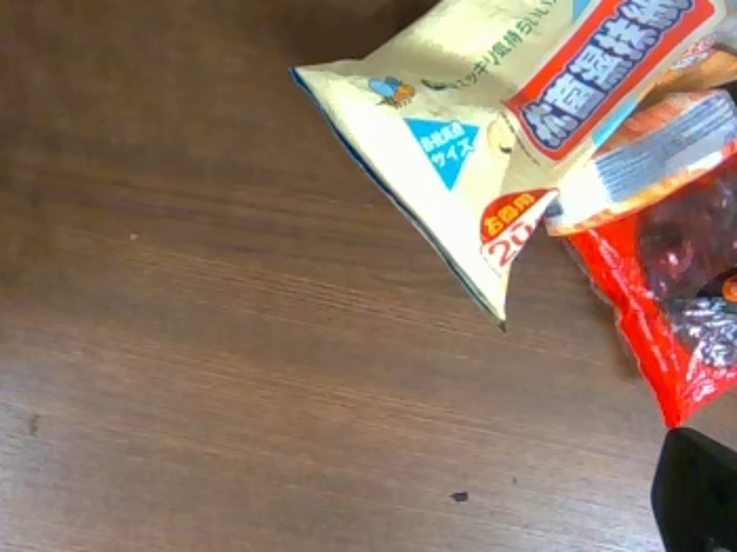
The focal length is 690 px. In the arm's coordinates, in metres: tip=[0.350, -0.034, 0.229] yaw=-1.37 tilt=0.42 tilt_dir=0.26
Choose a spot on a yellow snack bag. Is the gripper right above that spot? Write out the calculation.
Yellow snack bag: at (620, 9)
Going straight down, the gripper lands at: (334, 284)
Offset right in the picture ~ 0.117 m
Offset up in the picture ~ 0.120 m
Picture right, in the arm's axes = (cos(yaw), sin(yaw)) = (cos(-1.37), sin(-1.37)) = (0.199, -0.980)
Picture up, in the arm's axes = (-sin(yaw), cos(yaw)) = (0.980, 0.199)
Move = offset right * picture right + offset up * picture up = 0.117 * (0.199, -0.980) + 0.120 * (0.980, 0.199) = (0.141, -0.091) m
Goal = tip + move = (0.350, -0.034) + (0.141, -0.091) = (0.491, -0.125) m
Distance to move = sqrt(0.141**2 + (-0.091)**2) = 0.168 m
Lined up (within 0.02 m)? 0.168 >= 0.02, so no
